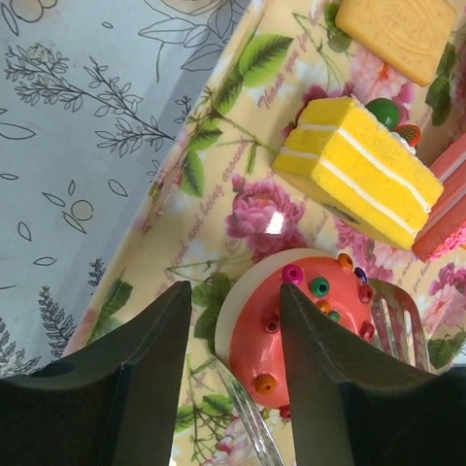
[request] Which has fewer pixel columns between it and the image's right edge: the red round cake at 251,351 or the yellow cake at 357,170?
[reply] the yellow cake
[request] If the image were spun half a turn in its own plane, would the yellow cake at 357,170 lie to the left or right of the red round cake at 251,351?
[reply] left
